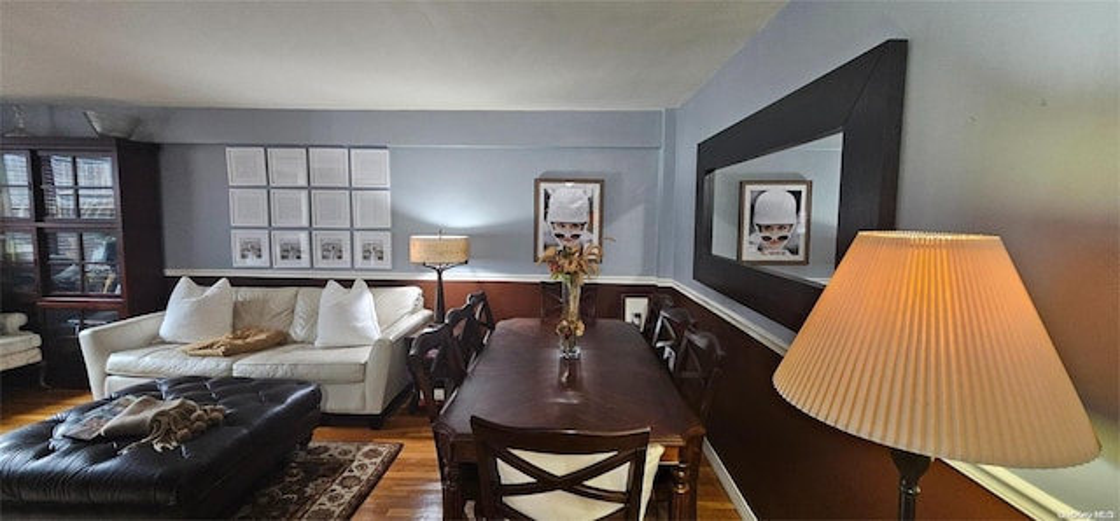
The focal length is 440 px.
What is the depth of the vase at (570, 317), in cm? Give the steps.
Endpoints: (575, 276), (565, 359)
Real span ≈ 40.3 cm
Span in the image = √((575 − 565)² + (359 − 276)²) = 84 px
Depth = focal length × real span / span in the image = 440 × 40.3 / 84 = 211.1 cm
